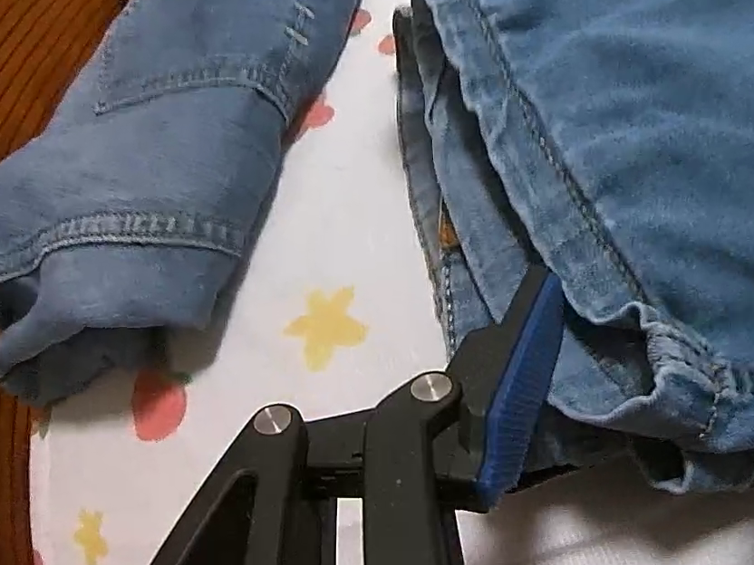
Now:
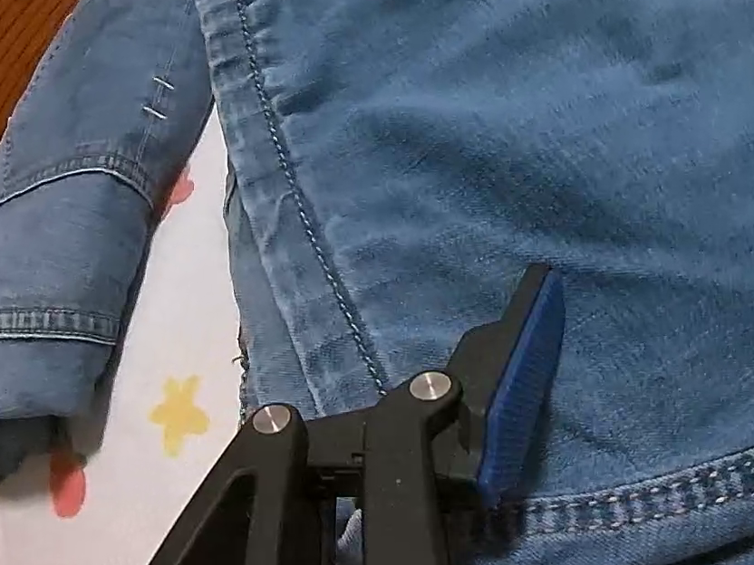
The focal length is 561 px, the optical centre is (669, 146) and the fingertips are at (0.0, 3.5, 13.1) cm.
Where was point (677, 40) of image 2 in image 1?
out of view
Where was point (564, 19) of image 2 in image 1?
out of view
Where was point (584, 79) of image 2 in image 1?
out of view
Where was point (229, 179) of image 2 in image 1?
[435, 83]
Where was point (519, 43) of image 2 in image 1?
out of view
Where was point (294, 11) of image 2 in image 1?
out of view
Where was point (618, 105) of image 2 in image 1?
out of view
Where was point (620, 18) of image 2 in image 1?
out of view
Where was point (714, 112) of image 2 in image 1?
out of view
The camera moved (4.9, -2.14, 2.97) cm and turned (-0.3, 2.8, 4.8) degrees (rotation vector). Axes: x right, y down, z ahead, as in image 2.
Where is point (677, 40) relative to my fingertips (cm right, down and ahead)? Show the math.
Match in image 1: out of view, so can't triangulate
Estimated depth ≈ 15.7 cm
Right of the camera = (x - centre x) * depth / focal length = (677 - 669) * 15.7 / 561 = 0.2 cm
Down from the camera = (y - centre y) * depth / focal length = (40 - 146) * 15.7 / 561 = -3.0 cm
From the fingertips = (right, down, depth) - fingertips = (0.2, -3.0, 15.7) - (0.0, 3.5, 13.1) = (0.2, -6.5, 2.6) cm
Between the fingers? no
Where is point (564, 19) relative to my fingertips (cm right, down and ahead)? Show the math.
Match in image 1: out of view, so can't triangulate
Estimated depth ≈ 15.4 cm
Right of the camera ≈ -3.0 cm
Down from the camera ≈ -3.6 cm
From the fingertips = (right, down, depth) - fingertips = (-3.0, -3.6, 15.4) - (0.0, 3.5, 13.1) = (-3.0, -7.1, 2.3) cm
Between the fingers? no
